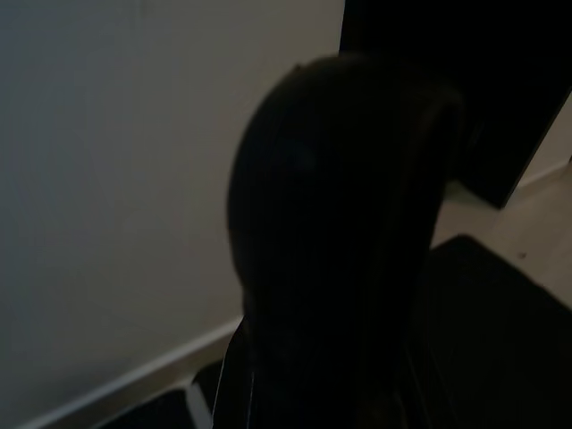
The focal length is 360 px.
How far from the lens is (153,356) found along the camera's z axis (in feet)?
2.251

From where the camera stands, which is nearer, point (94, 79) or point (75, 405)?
point (94, 79)

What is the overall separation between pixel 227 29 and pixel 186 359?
2.010 ft

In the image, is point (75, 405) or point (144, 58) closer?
point (144, 58)

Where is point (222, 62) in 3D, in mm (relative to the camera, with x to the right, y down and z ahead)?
(-75, -173, 424)

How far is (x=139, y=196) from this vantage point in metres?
0.473

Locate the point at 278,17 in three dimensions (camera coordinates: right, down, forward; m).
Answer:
(-0.010, -0.225, 0.424)

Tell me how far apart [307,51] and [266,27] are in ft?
0.226

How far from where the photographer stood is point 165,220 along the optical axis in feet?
1.687

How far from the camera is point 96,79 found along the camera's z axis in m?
0.370

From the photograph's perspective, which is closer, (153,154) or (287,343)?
(287,343)

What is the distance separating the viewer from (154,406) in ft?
2.363

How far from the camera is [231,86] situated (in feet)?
1.467

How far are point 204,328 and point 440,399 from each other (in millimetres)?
708

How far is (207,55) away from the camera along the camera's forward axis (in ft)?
1.348

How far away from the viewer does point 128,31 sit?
35.8 centimetres

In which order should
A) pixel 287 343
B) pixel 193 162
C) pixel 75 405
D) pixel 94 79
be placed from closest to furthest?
pixel 287 343, pixel 94 79, pixel 193 162, pixel 75 405

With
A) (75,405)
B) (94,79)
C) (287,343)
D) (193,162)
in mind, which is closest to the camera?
(287,343)

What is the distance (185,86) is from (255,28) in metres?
0.105

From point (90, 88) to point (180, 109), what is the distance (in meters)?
0.097

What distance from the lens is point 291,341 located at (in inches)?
2.84

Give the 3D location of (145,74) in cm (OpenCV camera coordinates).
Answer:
(-15.4, -14.6, 39.0)

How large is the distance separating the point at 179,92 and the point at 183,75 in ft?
0.067
